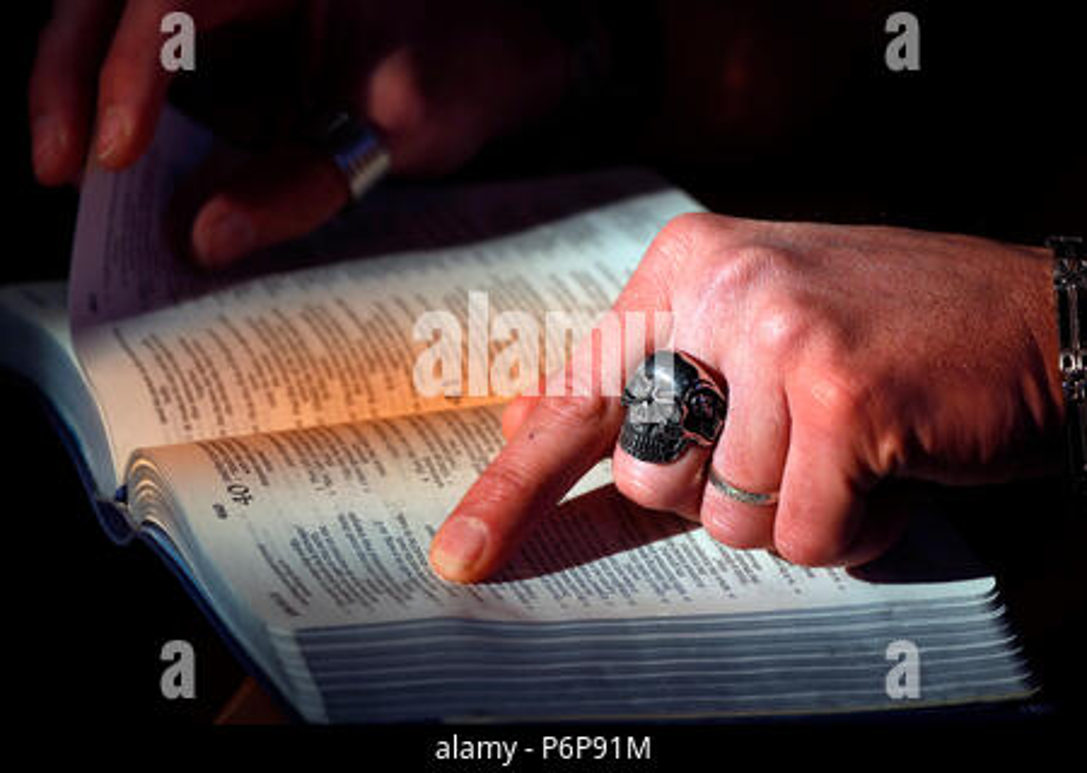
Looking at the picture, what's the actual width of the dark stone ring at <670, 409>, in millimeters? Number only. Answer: 24
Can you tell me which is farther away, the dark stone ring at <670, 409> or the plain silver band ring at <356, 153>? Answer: plain silver band ring
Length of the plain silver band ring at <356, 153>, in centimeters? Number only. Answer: 2.4
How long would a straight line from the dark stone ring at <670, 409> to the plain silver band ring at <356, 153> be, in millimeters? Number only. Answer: 175
